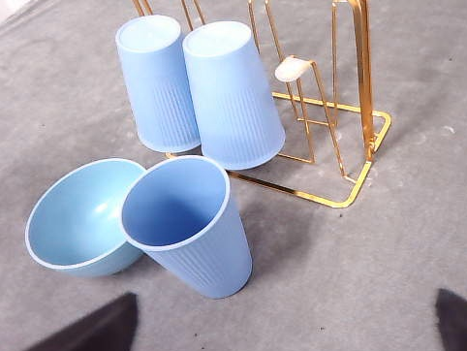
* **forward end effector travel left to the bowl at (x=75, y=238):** 0.281 metres
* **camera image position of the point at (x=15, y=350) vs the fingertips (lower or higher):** lower
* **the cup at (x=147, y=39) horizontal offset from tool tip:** 0.118 metres left
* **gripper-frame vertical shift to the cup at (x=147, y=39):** 0.065 metres up
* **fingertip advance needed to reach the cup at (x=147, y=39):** 0.296 metres
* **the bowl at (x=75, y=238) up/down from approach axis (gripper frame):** 0.116 metres down
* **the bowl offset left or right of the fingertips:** 0.205 metres left
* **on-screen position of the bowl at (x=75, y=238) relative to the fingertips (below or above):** above
